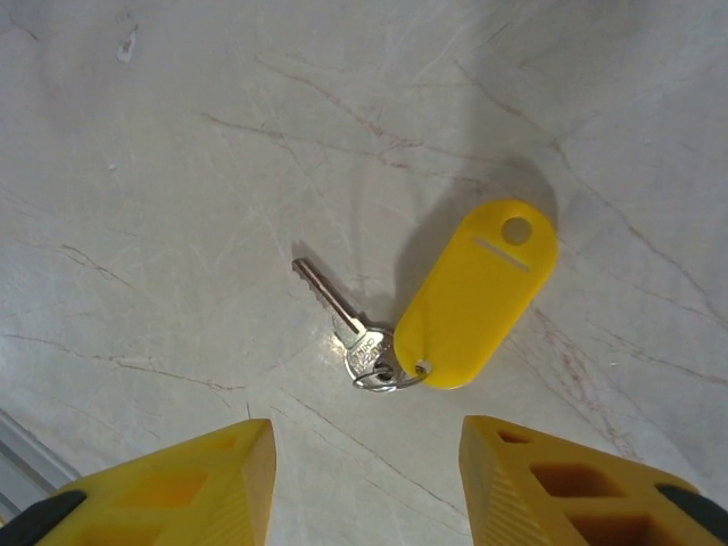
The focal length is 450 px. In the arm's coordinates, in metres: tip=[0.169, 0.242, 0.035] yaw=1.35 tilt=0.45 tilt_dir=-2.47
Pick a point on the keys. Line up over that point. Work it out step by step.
Keys: at (456, 308)
Where the gripper would land: (400, 391)
Offset right in the image ≈ 0.015 m
Offset up in the image ≈ 0.025 m
Image right, in the arm's axes = (cos(yaw), sin(yaw)) = (cos(1.35), sin(1.35)) = (0.219, 0.976)
Image up, in the arm's axes = (-sin(yaw), cos(yaw)) = (-0.976, 0.219)
Move = offset right × image right + offset up × image up = 0.015 × (0.219, 0.976) + 0.025 × (-0.976, 0.219) = (-0.021, 0.020) m
Goal = tip + move = (0.169, 0.242) + (-0.021, 0.020) = (0.148, 0.262) m
Distance to move = √((-0.021)² + 0.020²) = 0.029 m
Lined up before moving (within 0.02 m)? 0.029 ≥ 0.02, so no
